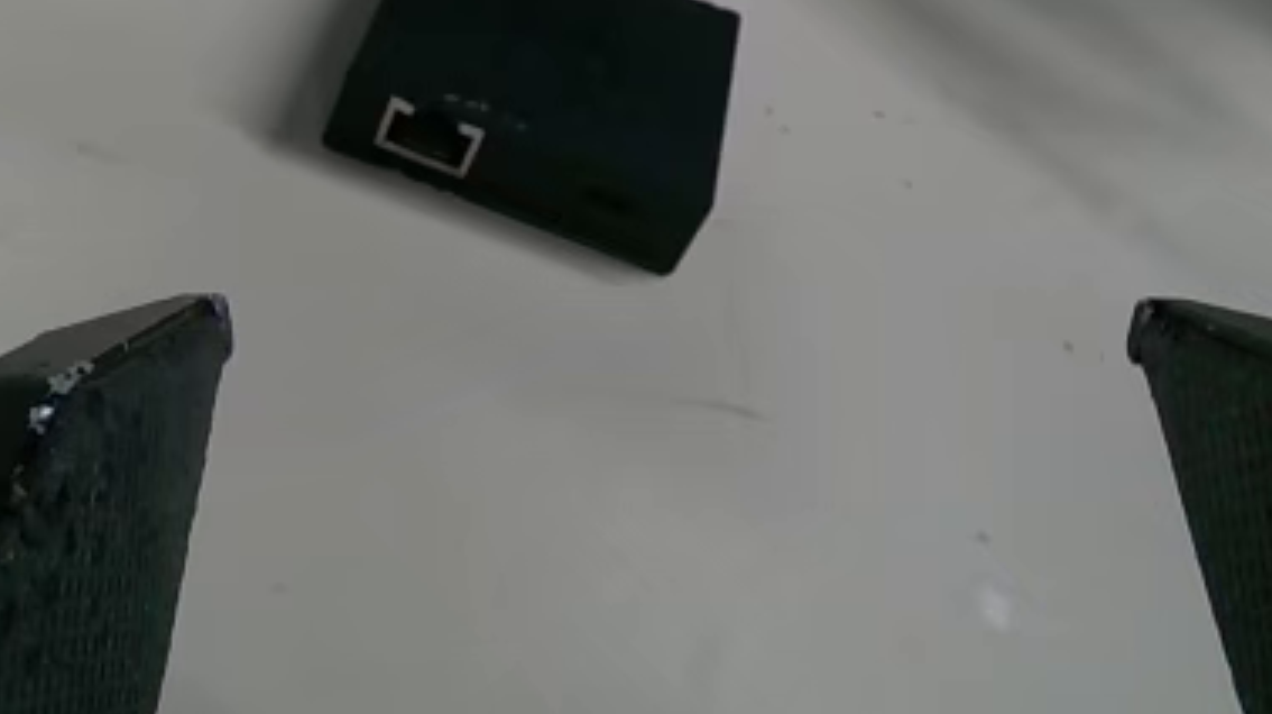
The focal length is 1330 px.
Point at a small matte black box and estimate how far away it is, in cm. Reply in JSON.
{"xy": [530, 79], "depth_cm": 19.0}
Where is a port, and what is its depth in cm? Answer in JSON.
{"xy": [432, 139], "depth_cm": 18.6}
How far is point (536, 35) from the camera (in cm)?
19.5
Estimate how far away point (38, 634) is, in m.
0.068
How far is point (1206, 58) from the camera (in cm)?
29.1
